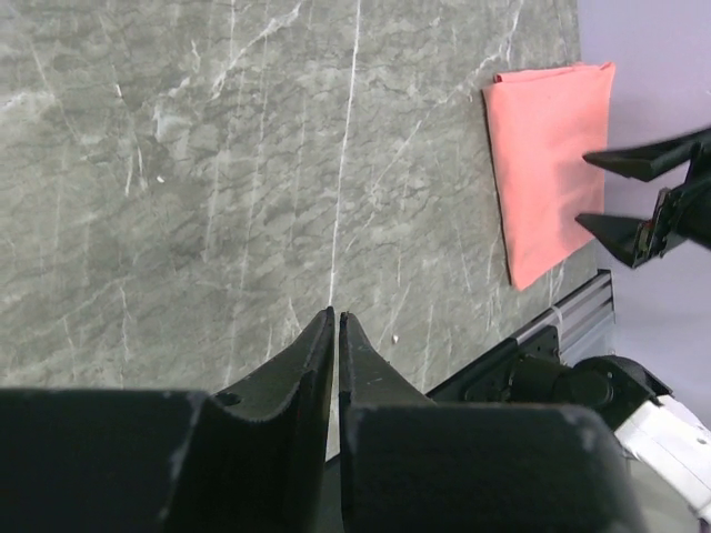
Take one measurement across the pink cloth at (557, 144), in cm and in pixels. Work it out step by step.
Real span ≈ 23.1 cm
Edge pixels: (547, 70), (572, 252)
Span in the image = sqrt((572 - 547)^2 + (252 - 70)^2) = 184 px
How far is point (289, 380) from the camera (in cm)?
8.5
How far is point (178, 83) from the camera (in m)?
0.28
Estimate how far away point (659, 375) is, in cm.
68.8
